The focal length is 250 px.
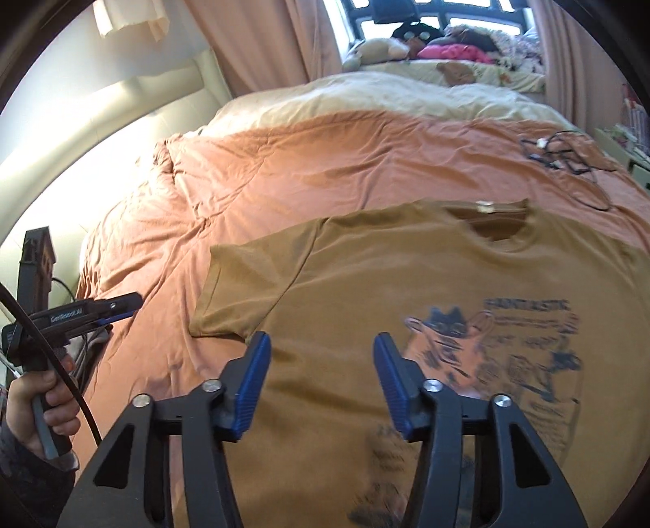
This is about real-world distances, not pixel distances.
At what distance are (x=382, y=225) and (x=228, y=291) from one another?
0.760 feet

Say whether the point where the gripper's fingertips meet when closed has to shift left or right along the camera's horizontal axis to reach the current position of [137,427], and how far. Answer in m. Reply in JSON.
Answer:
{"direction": "left", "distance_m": 0.053}

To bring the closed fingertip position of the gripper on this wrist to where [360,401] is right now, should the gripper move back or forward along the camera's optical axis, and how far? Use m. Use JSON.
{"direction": "forward", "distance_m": 0.050}

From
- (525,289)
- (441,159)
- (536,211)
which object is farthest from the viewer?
(441,159)

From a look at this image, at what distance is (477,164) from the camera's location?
1.358 ft

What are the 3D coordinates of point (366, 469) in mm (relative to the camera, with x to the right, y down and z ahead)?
(32, 134, 136)

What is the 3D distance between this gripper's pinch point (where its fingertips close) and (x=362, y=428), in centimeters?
8.9

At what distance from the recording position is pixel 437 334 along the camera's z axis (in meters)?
0.205

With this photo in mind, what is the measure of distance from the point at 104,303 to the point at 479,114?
3.133 feet

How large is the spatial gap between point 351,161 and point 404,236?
0.329 m

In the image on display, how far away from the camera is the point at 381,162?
0.529m

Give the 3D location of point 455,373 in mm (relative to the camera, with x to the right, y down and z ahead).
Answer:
(107, 81, 172)

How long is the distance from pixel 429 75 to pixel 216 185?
114.7cm

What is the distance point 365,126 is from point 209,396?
2.374ft

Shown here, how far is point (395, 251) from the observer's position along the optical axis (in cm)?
31.0

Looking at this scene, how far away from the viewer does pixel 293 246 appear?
37.9cm

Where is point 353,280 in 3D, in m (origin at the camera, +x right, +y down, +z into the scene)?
(0.038, 0.010, 0.286)

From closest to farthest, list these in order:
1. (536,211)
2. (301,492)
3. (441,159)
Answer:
(301,492), (536,211), (441,159)

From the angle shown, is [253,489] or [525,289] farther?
[525,289]

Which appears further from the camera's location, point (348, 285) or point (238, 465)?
point (348, 285)

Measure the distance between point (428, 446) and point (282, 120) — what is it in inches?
34.30

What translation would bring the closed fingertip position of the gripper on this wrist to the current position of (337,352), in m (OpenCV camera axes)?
(0.015, 0.035, 0.090)

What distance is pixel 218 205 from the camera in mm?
611

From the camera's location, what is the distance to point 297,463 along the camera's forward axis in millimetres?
150

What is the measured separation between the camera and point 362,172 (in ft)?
1.695

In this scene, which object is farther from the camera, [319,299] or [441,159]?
[441,159]

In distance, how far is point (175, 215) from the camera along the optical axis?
2.016 feet
